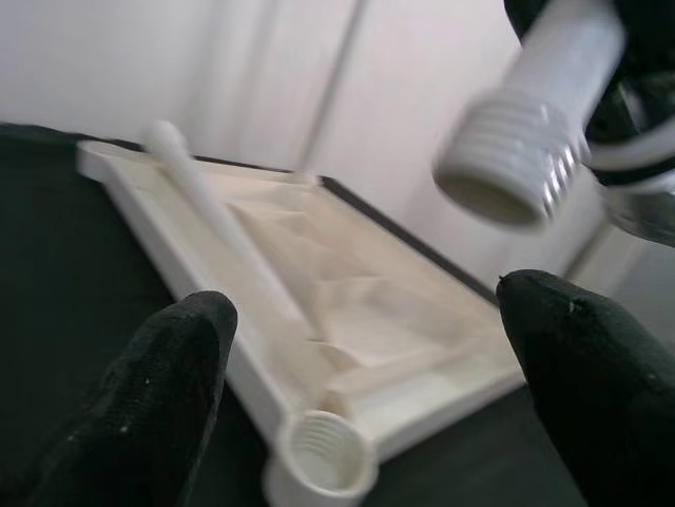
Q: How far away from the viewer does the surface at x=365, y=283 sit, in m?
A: Estimated at 0.446 m.
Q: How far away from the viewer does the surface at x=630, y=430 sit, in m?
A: Estimated at 0.060 m.
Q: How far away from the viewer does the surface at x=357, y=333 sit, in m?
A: Estimated at 0.373 m.
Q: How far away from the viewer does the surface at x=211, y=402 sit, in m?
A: Estimated at 0.082 m.
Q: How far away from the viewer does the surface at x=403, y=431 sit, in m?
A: Estimated at 0.276 m.
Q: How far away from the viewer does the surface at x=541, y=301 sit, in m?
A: Estimated at 0.081 m.
